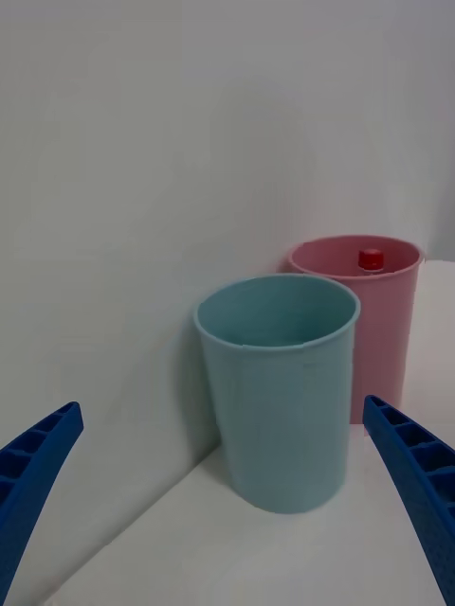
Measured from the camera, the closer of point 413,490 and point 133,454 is point 413,490.
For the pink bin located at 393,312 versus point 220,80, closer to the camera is point 220,80.
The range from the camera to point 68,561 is 382 mm.
